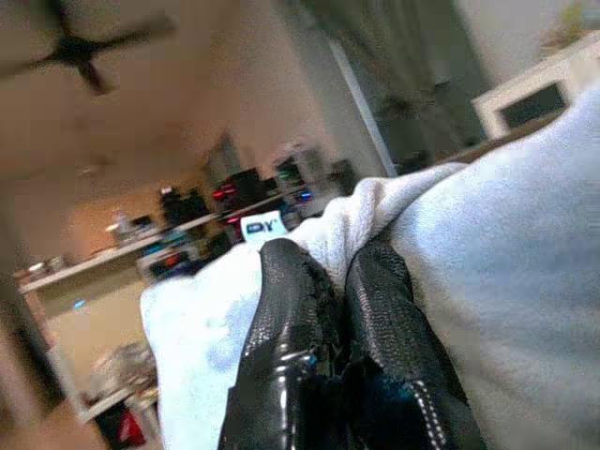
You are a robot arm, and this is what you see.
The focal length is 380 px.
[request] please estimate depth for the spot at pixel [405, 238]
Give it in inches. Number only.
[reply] 3.7
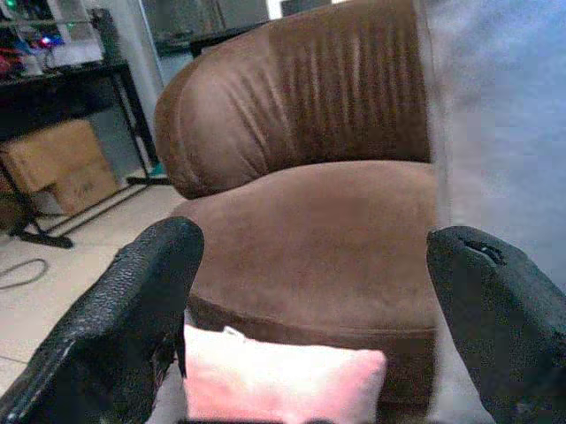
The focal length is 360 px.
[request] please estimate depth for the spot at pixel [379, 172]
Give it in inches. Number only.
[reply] 28.7
